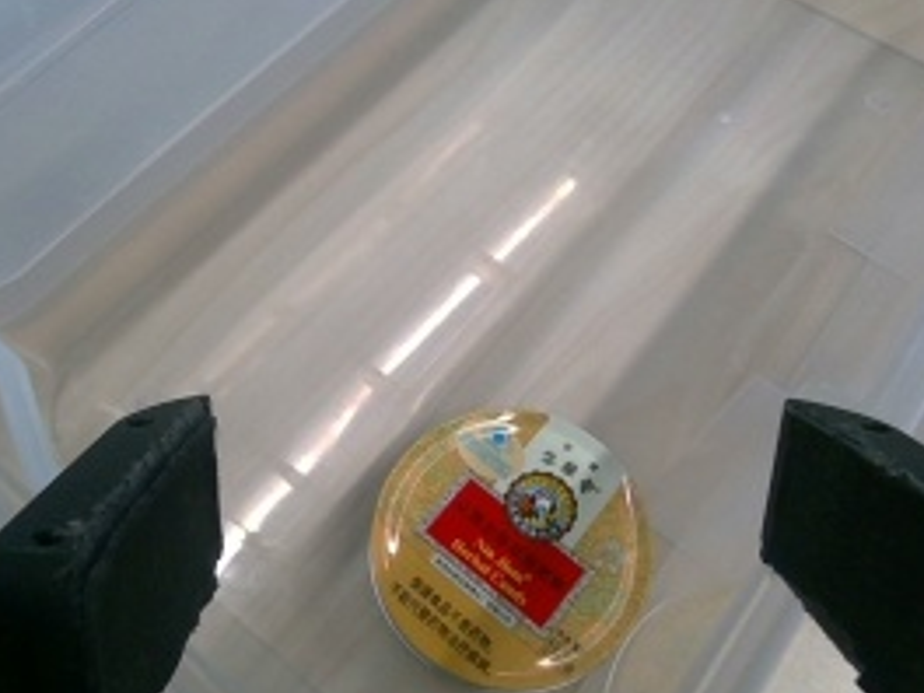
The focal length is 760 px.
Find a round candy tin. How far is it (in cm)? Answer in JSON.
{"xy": [512, 544], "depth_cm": 18.8}
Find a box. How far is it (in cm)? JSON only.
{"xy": [372, 204], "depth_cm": 25.9}
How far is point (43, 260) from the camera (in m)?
0.250
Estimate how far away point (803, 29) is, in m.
0.292
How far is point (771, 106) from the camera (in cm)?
27.7
